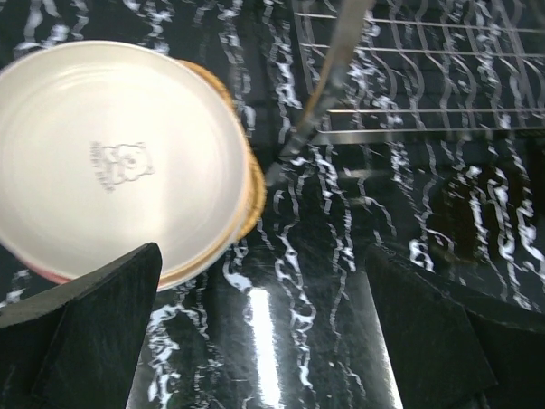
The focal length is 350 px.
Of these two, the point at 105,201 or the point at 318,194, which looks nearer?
the point at 105,201

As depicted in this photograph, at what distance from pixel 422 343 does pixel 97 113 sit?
0.952ft

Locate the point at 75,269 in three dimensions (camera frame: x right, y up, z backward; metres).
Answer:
(-0.138, -0.045, -0.244)

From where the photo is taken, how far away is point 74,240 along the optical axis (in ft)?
0.844

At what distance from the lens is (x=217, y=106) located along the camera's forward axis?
0.315 meters

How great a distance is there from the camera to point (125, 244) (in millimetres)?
272

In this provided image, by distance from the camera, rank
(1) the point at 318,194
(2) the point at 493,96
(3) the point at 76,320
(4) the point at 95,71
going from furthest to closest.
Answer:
(2) the point at 493,96
(1) the point at 318,194
(4) the point at 95,71
(3) the point at 76,320

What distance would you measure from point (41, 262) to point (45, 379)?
0.187 meters

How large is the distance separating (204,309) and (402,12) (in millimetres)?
485

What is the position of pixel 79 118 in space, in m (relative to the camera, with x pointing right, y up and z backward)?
(-0.156, 0.070, -0.282)

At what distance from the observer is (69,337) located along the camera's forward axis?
0.258ft

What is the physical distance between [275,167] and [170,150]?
5.32 inches

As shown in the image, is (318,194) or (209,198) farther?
(318,194)

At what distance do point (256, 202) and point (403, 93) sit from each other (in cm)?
26.6

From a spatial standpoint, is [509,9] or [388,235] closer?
[388,235]

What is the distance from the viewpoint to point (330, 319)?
37.5cm

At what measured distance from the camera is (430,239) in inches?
16.81

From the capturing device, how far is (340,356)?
368 millimetres

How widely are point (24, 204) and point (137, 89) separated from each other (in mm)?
129

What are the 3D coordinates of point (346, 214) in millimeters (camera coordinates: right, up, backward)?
(86, -12, -408)

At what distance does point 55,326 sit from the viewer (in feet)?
0.242

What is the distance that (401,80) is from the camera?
0.475 m

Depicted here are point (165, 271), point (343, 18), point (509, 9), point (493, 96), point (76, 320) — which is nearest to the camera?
point (76, 320)
